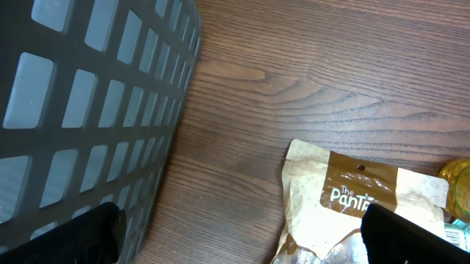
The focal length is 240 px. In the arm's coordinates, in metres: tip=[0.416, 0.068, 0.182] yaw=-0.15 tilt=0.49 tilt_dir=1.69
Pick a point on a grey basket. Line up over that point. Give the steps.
Grey basket: at (98, 55)
Going straight down, the gripper lands at: (257, 164)
Gap right in the picture ≈ -0.067 m
Gap up in the picture ≈ 0.070 m
Picture right, in the arm's axes = (cos(yaw), sin(yaw)) = (cos(-0.15), sin(-0.15)) = (0.989, -0.149)
Picture up, in the arm's axes = (-sin(yaw), cos(yaw)) = (0.149, 0.989)
Move = gap right × picture right + gap up × picture up = -0.067 × (0.989, -0.149) + 0.070 × (0.149, 0.989) = (-0.056, 0.079) m
Goal = tip + move = (0.416, 0.068) + (-0.056, 0.079) = (0.360, 0.147) m
Distance to move = √((-0.056)² + 0.079²) = 0.097 m
Lined up before moving (within 0.02 m)? 0.097 ≥ 0.02, so no
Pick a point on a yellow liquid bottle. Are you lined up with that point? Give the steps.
Yellow liquid bottle: at (454, 172)
Going straight down, the gripper lands at: (257, 164)
Gap right in the picture ≈ 0.193 m
Gap up in the picture ≈ 0.000 m
Picture right, in the arm's axes = (cos(yaw), sin(yaw)) = (cos(-0.15), sin(-0.15)) = (0.989, -0.149)
Picture up, in the arm's axes = (-sin(yaw), cos(yaw)) = (0.149, 0.989)
Move = gap right × picture right + gap up × picture up = 0.193 × (0.989, -0.149) + 0.000 × (0.149, 0.989) = (0.191, -0.029) m
Goal = tip + move = (0.416, 0.068) + (0.191, -0.029) = (0.607, 0.039) m
Distance to move = √(0.191² + (-0.029)²) = 0.193 m
Lined up (within 0.02 m)? 0.193 ≥ 0.02, so no
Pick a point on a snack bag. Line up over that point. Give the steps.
Snack bag: at (333, 182)
Going straight down, the gripper lands at: (257, 164)
Gap right in the picture ≈ 0.078 m
Gap up in the picture ≈ -0.014 m
Picture right, in the arm's axes = (cos(yaw), sin(yaw)) = (cos(-0.15), sin(-0.15)) = (0.989, -0.149)
Picture up, in the arm's axes = (-sin(yaw), cos(yaw)) = (0.149, 0.989)
Move = gap right × picture right + gap up × picture up = 0.078 × (0.989, -0.149) + (-0.014) × (0.149, 0.989) = (0.075, -0.025) m
Goal = tip + move = (0.416, 0.068) + (0.075, -0.025) = (0.491, 0.043) m
Distance to move = √(0.075² + (-0.025)²) = 0.079 m
Lined up before moving (within 0.02 m)? 0.079 ≥ 0.02, so no
